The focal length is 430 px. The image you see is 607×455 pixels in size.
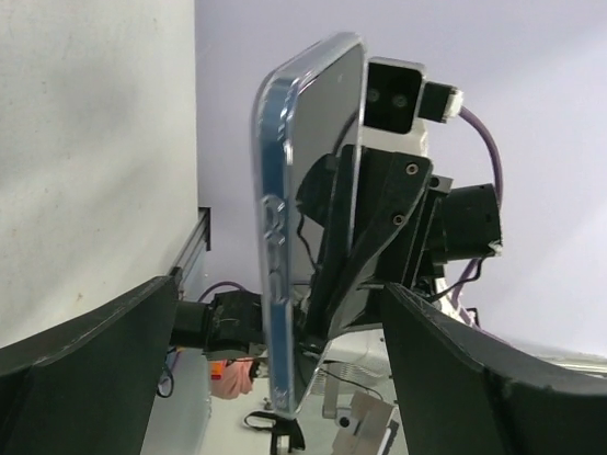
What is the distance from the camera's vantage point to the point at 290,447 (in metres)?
2.69

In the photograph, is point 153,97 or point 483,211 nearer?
point 483,211

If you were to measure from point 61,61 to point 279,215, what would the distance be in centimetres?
26.5

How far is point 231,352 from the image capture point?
0.55 meters

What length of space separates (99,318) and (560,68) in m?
0.85

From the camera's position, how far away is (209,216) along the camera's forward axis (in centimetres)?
83.9

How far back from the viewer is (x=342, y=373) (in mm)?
971

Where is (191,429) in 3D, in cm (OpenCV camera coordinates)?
(-22.4, 40.1, 83.7)

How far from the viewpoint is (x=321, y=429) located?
2.77 m

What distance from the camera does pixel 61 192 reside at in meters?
0.31

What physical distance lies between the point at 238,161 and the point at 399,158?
578mm

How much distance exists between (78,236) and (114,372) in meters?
0.28

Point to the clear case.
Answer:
(291,245)

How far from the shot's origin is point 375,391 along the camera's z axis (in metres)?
0.98

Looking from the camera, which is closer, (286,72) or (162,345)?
(286,72)

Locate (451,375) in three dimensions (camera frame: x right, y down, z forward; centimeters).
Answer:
(2.9, 2.9, 8.4)

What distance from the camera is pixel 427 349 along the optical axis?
0.10 m

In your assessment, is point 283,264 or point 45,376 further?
point 283,264
